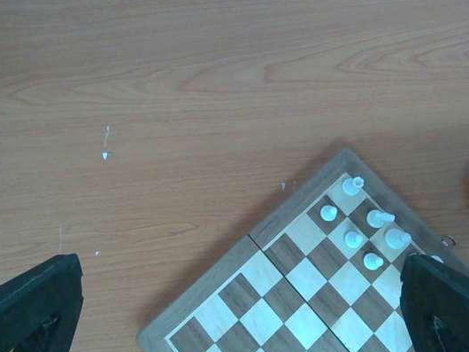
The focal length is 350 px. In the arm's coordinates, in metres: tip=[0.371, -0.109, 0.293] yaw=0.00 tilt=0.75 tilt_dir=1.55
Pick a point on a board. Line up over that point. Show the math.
Board: at (292, 295)
Going straight down, the gripper lands at: (237, 269)
Offset right in the picture ≈ 0.052 m
Offset up in the picture ≈ -0.024 m
Picture right, in the arm's axes = (cos(yaw), sin(yaw)) = (cos(0.00), sin(0.00)) = (1.000, 0.000)
Picture up, in the arm's axes = (-sin(yaw), cos(yaw)) = (0.000, 1.000)
Move = offset right × picture right + offset up × picture up = 0.052 × (1.000, 0.000) + (-0.024) × (0.000, 1.000) = (0.052, -0.024) m
Goal = tip + move = (0.371, -0.109) + (0.052, -0.024) = (0.423, -0.133) m
Distance to move = √(0.052² + (-0.024)²) = 0.057 m
Lined up to begin with (within 0.02 m)? 0.057 ≥ 0.02, so no
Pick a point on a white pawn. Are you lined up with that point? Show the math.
White pawn: at (353, 184)
Going straight down, the gripper lands at: (237, 269)
Offset right in the picture ≈ 0.120 m
Offset up in the picture ≈ 0.084 m
Picture right, in the arm's axes = (cos(yaw), sin(yaw)) = (cos(0.00), sin(0.00)) = (1.000, 0.000)
Picture up, in the arm's axes = (-sin(yaw), cos(yaw)) = (0.000, 1.000)
Move = offset right × picture right + offset up × picture up = 0.120 × (1.000, 0.000) + 0.084 × (0.000, 1.000) = (0.120, 0.084) m
Goal = tip + move = (0.371, -0.109) + (0.120, 0.084) = (0.491, -0.025) m
Distance to move = √(0.120² + 0.084²) = 0.146 m
Lined up (within 0.02 m)? 0.146 ≥ 0.02, so no
